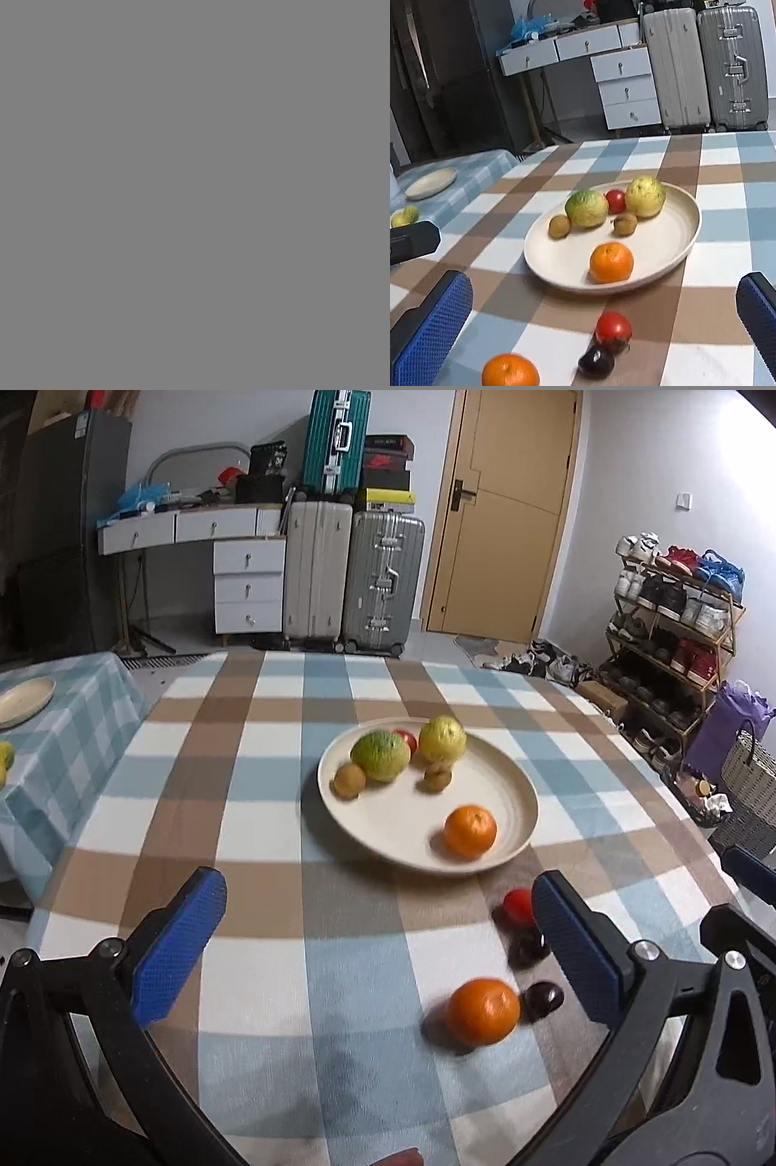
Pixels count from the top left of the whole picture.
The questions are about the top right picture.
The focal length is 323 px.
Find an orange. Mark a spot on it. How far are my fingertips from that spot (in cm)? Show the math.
Where the fingertips would meet: at (607, 275), depth ≈ 12.9 cm
Orange: at (611, 262), depth ≈ 28.4 cm
Forward = object depth - fingertip depth = 28.4 - 12.9 = 15.5 cm
Right of the fingertips ≈ 0.6 cm
Down from the fingertips ≈ 3.1 cm
Straight-line distance = √(forward² + right² + down²) = √(15.5² + 0.6² + 3.1²) = 15.8 cm
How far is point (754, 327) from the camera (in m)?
0.093
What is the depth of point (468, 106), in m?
2.189
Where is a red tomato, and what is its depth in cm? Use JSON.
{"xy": [615, 200], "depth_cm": 40.2}
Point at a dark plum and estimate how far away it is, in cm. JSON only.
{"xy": [596, 361], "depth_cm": 20.5}
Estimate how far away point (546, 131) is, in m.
2.446
